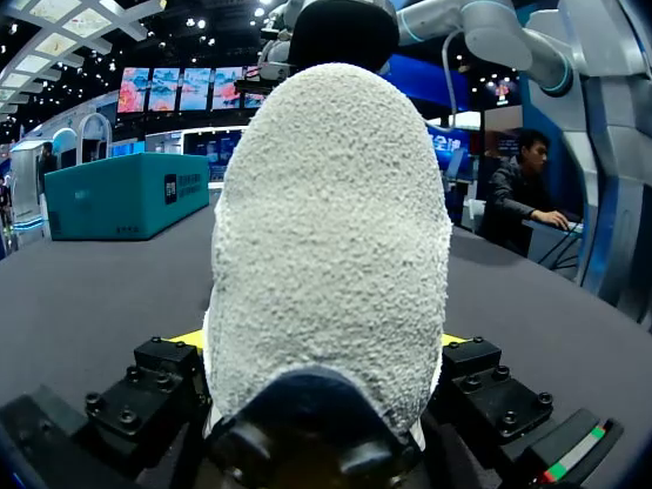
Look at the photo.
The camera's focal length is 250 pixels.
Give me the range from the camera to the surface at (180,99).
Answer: Somewhere near 154.2 inches.
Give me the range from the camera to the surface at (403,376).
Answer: Somewhere near 2.0 inches.
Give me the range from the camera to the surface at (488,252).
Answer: Somewhere near 13.5 inches.
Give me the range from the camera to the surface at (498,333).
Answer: Somewhere near 5.9 inches.
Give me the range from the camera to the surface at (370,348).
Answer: Somewhere near 1.9 inches.
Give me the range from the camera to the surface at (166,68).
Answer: Somewhere near 138.7 inches.
